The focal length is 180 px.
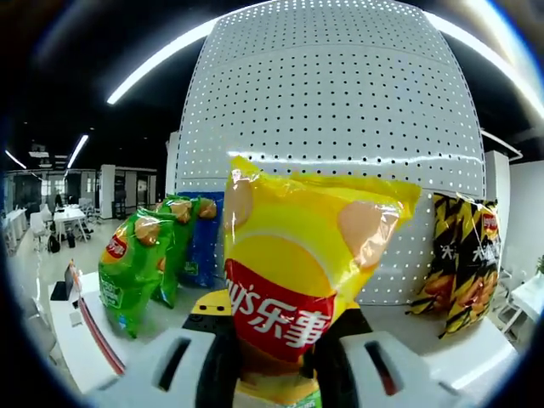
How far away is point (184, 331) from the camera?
0.050 meters

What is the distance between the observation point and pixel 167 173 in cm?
280.5

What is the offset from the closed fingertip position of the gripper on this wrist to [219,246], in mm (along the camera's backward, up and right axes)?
(-212, -30, -132)

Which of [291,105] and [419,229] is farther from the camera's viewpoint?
[291,105]

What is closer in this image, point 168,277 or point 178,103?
point 168,277

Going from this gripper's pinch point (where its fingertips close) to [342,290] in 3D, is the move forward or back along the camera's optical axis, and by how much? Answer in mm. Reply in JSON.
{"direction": "back", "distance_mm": 66}

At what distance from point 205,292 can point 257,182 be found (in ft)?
0.918

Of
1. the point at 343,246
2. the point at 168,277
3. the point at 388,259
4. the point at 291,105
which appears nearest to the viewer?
the point at 343,246

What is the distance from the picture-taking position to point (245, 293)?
0.217 ft

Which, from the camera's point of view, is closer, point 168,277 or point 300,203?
point 300,203

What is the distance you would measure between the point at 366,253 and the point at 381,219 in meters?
0.016

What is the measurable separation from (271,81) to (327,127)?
0.154m

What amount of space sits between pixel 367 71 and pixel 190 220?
1.354 feet

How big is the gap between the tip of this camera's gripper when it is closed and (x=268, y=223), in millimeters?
72

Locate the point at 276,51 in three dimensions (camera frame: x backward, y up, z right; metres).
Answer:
(-0.288, 0.338, -0.007)

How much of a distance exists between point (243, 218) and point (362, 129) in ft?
0.867

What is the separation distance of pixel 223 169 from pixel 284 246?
30.3cm

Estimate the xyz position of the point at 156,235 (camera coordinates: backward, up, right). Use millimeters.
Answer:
(-193, -41, -162)

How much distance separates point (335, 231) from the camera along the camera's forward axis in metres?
0.066

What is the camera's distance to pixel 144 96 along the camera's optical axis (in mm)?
1715

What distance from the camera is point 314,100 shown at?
276 mm

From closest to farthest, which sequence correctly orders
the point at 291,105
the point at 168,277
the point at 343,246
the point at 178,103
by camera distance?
the point at 343,246 → the point at 168,277 → the point at 291,105 → the point at 178,103

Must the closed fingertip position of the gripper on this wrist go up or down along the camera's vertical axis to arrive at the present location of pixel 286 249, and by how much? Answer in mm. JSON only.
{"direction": "up", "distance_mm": 38}

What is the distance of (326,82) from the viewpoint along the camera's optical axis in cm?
26.5

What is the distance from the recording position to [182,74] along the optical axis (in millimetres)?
1559

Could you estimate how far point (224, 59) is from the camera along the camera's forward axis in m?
0.329

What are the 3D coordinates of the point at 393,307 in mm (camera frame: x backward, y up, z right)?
(-232, -183, 201)
